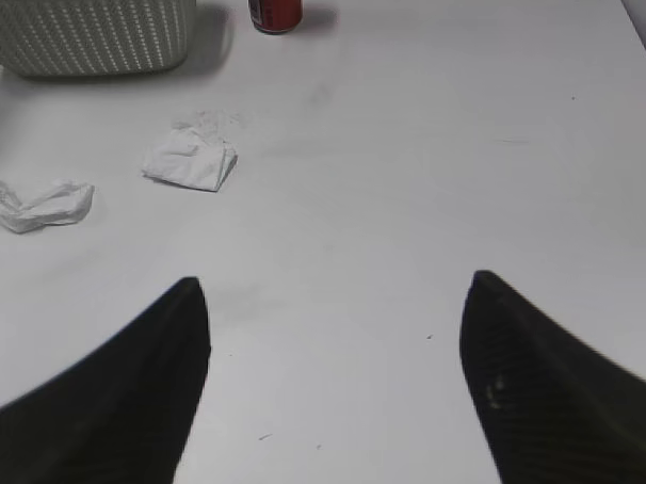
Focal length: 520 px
How far should the end effector advance along its axis to be level with the white tissue wad at (188,161)?
=> ~30.5 cm
Looking at the image, how far left or right of the fingertips is the white tissue wad at (188,161)?
=> 11.6 cm left
